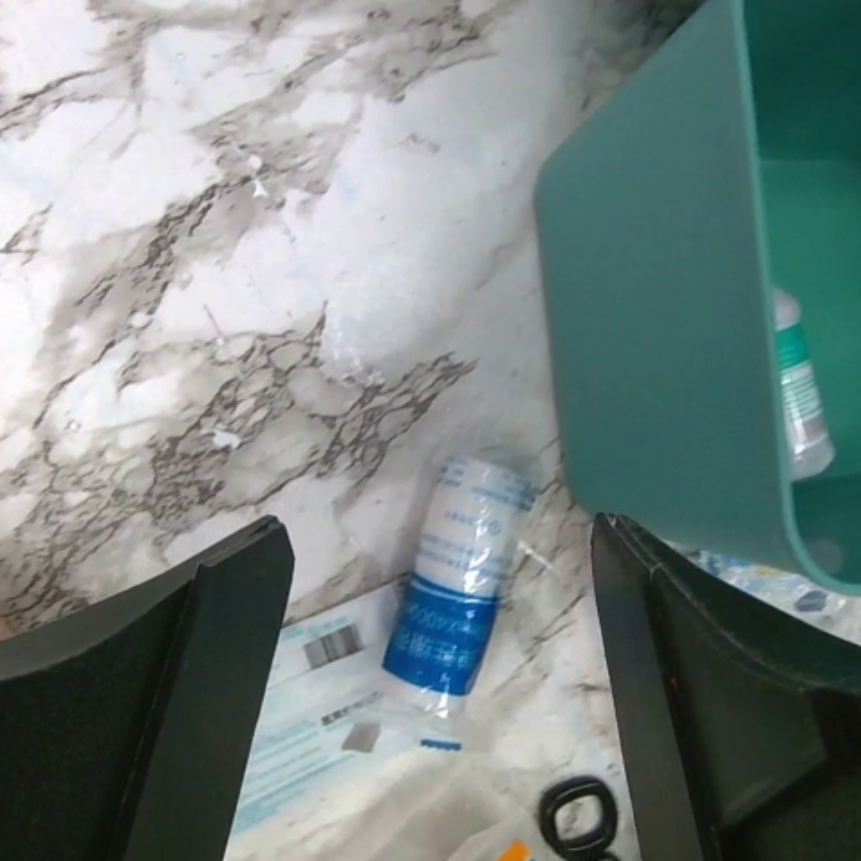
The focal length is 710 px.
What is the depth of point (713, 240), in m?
0.170
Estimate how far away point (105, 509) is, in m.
0.226
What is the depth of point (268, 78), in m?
0.242
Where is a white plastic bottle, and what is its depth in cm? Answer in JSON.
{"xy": [811, 446], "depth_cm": 25.7}
